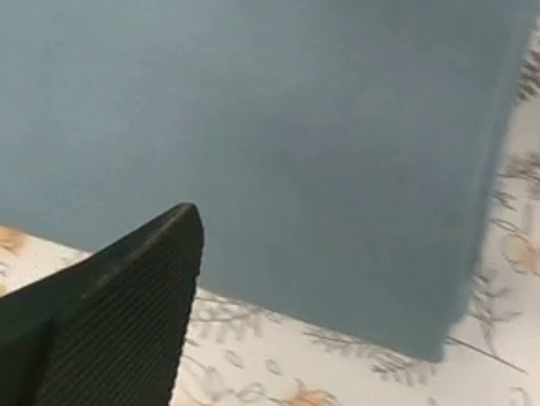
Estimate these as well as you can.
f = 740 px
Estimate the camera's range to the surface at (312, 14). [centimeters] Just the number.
21.8
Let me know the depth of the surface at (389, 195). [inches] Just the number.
8.9
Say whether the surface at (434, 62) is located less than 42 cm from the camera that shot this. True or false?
True
